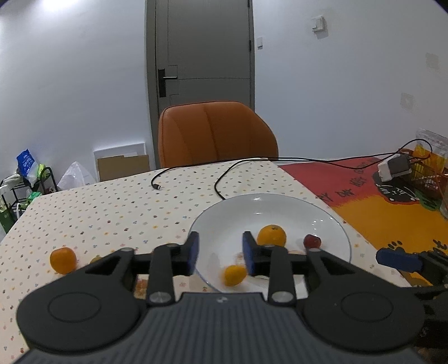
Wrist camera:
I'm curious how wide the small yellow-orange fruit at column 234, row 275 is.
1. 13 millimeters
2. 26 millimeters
2.
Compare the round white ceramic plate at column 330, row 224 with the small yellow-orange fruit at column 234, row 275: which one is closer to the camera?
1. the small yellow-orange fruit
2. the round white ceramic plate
1.
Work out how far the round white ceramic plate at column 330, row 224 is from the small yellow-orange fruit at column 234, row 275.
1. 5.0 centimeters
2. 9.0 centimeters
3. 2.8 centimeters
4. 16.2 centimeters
4.
